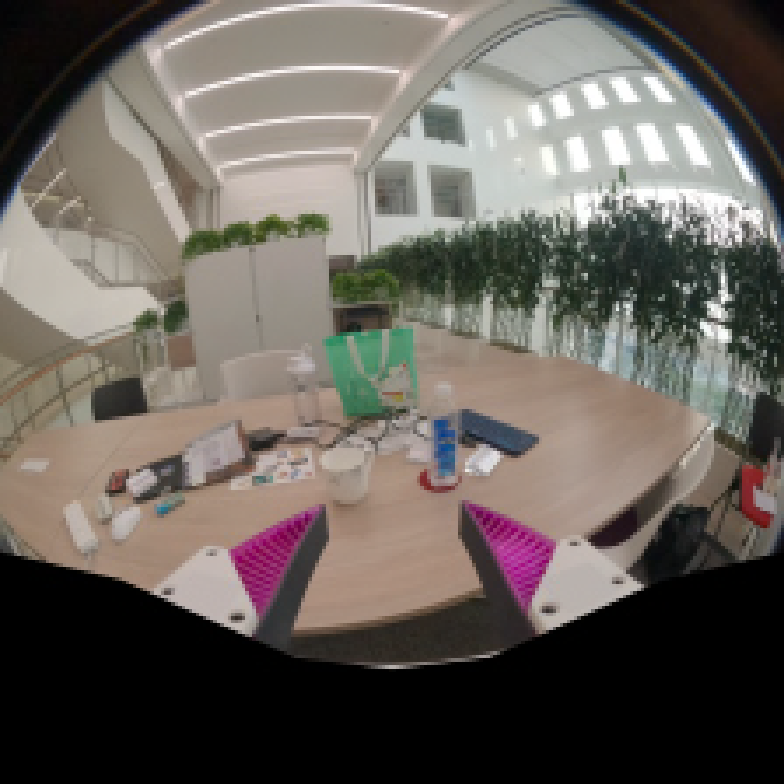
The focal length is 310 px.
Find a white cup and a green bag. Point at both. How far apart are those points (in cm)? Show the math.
White cup: pixel (348, 474), depth: about 53.5 cm
Green bag: pixel (372, 372), depth: about 92.6 cm
Difference across the image: about 20.6 cm
Depth difference = 92.6 - 53.5 = 39.1 cm
Straight-line distance = sqrt(difference across the image^2 + depth difference^2) = sqrt(20.6^2 + 39.1^2) = 44.2 cm
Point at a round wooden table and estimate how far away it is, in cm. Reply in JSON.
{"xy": [561, 449], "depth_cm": 69.0}
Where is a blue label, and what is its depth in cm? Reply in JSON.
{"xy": [442, 449], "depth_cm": 56.4}
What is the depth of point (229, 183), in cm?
611.6
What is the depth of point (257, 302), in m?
2.83
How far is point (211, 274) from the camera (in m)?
2.58
